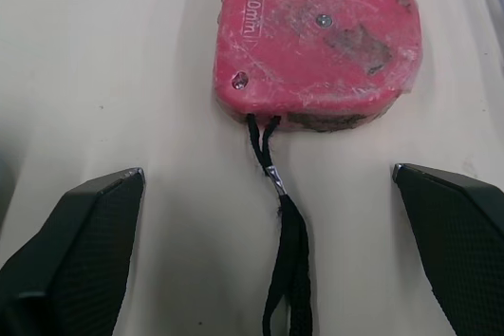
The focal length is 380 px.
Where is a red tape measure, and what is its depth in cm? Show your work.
Pixel: (317, 32)
Edge pixels: (218, 35), (422, 43)
Apparent size = √((422 − 218)² + (43 − 35)²) = 204 px
Physical size ≈ 5.7 cm
Depth = focal length × physical size ÷ apparent size = 380 × 5.7 ÷ 204 = 10.6 cm
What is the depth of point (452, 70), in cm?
12.0
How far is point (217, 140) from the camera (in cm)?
10.8
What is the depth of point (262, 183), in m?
0.10
